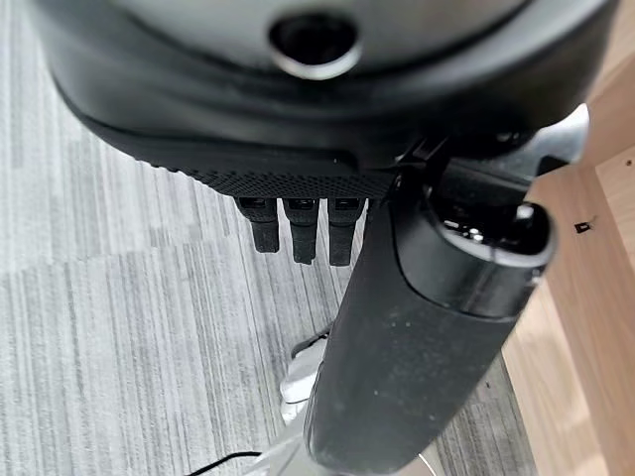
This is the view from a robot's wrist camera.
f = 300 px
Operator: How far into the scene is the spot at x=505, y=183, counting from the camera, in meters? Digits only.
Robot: 0.052
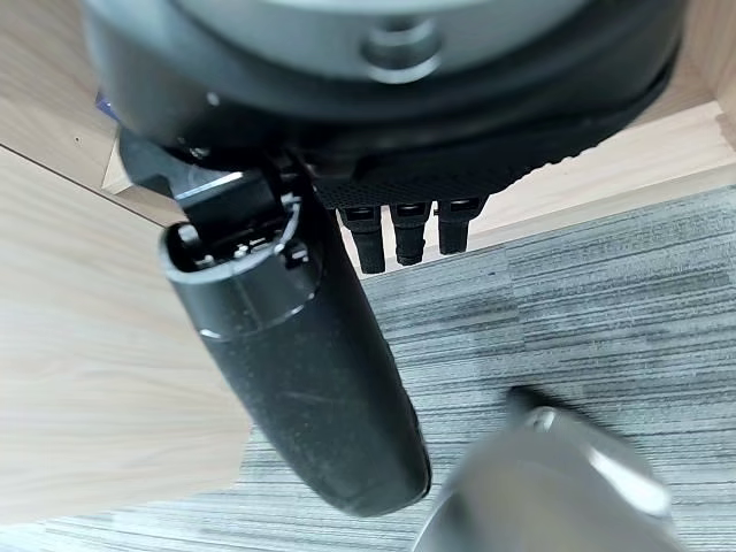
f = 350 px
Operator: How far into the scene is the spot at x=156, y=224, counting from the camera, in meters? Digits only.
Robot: 0.529
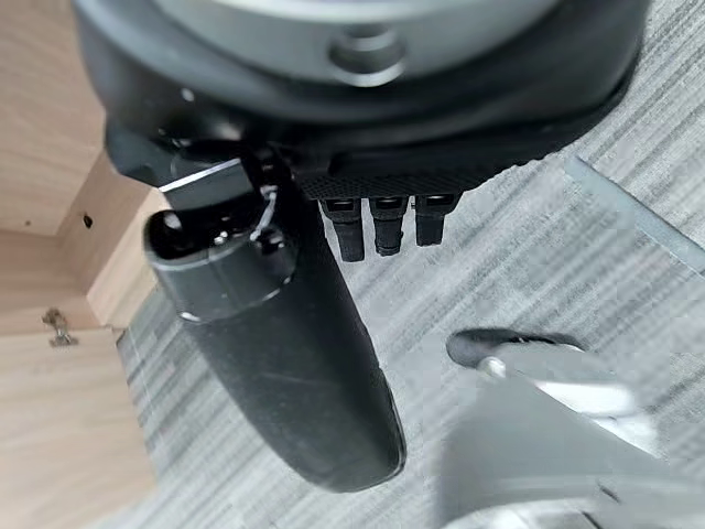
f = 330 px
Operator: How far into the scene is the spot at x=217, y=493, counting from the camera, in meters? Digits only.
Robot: 0.795
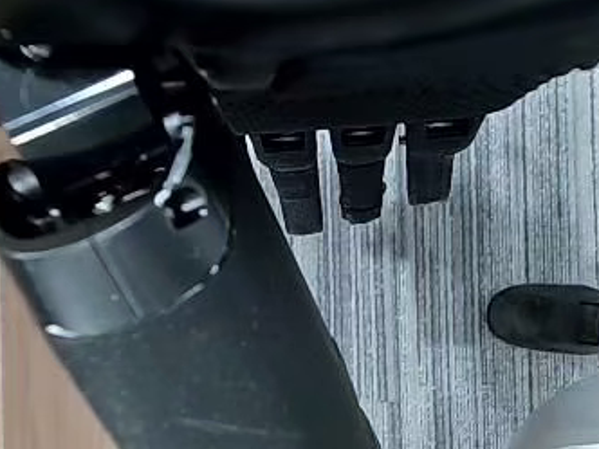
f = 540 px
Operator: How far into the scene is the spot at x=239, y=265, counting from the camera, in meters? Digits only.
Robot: 0.068
